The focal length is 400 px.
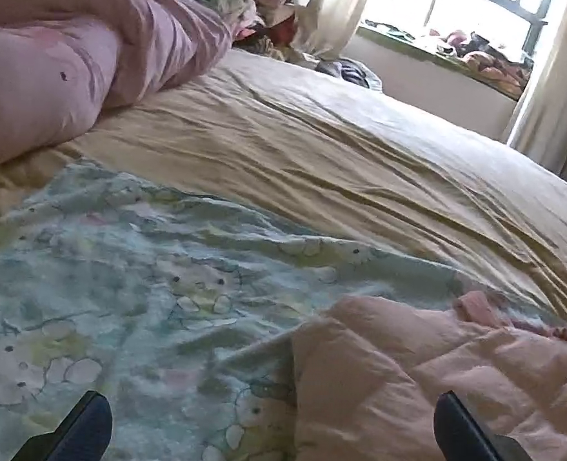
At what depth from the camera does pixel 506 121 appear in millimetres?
2416

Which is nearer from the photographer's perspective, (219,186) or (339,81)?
(219,186)

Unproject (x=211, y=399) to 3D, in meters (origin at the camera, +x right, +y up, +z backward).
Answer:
(-0.058, -0.134, -0.294)

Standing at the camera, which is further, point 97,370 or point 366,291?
point 366,291

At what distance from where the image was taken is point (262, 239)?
0.47m

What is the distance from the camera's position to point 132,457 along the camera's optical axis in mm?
233

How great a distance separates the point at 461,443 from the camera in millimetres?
89

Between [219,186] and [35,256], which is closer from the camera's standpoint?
[35,256]

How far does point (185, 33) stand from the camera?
0.84 m

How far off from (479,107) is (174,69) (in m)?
2.31

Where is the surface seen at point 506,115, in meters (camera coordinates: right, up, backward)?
(1.541, 0.854, -2.394)

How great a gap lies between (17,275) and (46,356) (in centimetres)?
11.6

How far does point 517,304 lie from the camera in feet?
1.69

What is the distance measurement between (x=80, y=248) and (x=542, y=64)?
110.59 inches

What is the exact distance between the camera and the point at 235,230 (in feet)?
1.61

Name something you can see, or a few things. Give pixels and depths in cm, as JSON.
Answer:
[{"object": "bundled pink duvet", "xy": [11, 68], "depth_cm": 43.0}, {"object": "tan bedspread", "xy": [369, 167], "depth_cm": 78.5}, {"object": "blue cartoon sheet", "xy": [46, 314], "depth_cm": 32.0}]

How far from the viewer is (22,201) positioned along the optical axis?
440 millimetres

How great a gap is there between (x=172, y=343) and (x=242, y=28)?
5.590 feet
